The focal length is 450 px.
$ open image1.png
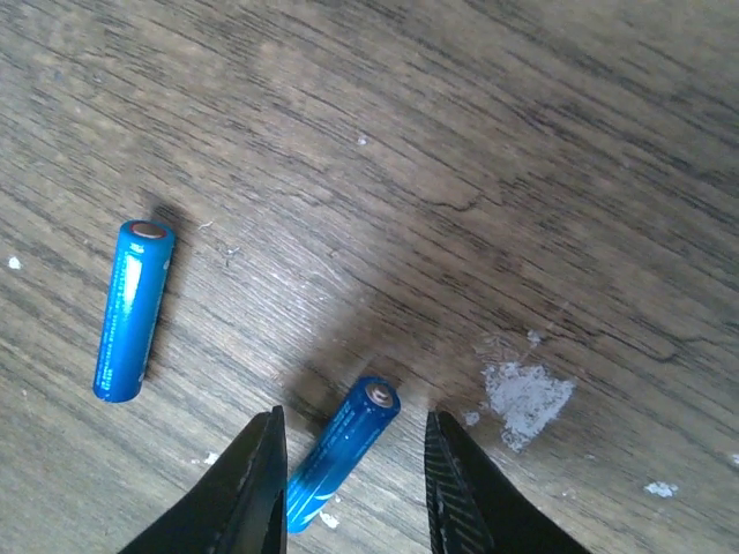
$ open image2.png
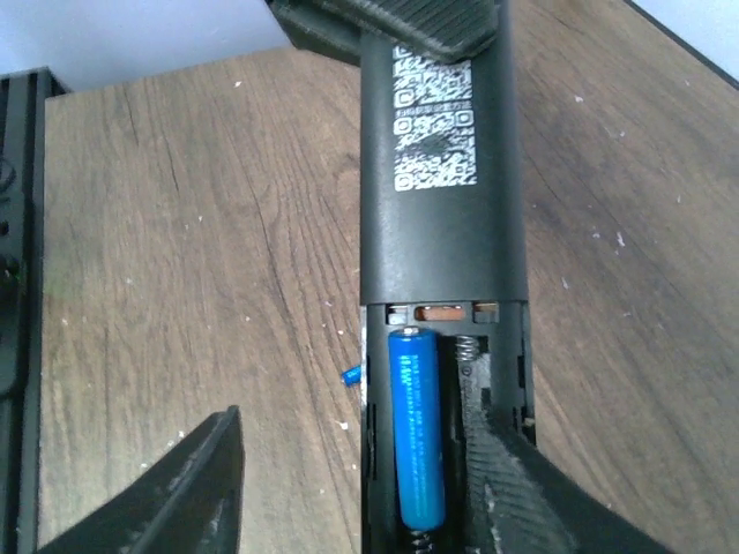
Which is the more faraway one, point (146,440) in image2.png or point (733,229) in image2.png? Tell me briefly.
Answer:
Farther: point (733,229) in image2.png
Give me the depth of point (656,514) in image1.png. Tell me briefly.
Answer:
Around 9.0 centimetres.
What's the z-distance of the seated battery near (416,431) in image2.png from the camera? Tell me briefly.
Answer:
The seated battery near (416,431) in image2.png sits about 9.3 centimetres away.
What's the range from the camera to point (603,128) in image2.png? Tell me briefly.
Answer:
Close to 45.0 centimetres.
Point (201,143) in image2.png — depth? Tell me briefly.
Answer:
45.0 centimetres.
